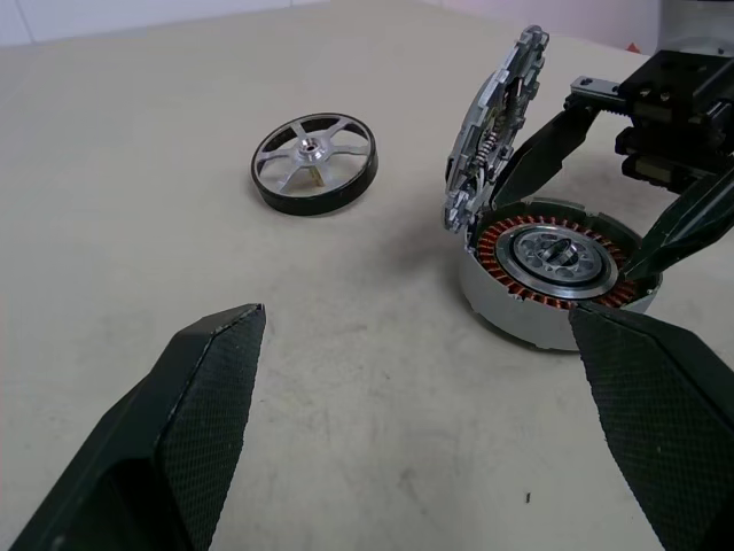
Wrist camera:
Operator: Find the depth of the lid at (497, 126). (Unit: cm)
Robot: The lid at (497, 126) has a depth from the camera of 17.3 centimeters.
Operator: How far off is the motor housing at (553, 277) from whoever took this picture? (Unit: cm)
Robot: The motor housing at (553, 277) sits 19.3 centimeters from the camera.
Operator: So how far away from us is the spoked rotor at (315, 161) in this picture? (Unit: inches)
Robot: In this image, the depth of the spoked rotor at (315, 161) is roughly 10.9 inches.
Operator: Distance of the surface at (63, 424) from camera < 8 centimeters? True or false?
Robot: False
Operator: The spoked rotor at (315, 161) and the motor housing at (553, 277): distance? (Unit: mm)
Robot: The distance of the spoked rotor at (315, 161) from the motor housing at (553, 277) is about 156 millimeters.
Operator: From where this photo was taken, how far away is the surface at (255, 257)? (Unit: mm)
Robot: Looking through the camera, the surface at (255, 257) is about 240 millimeters away.
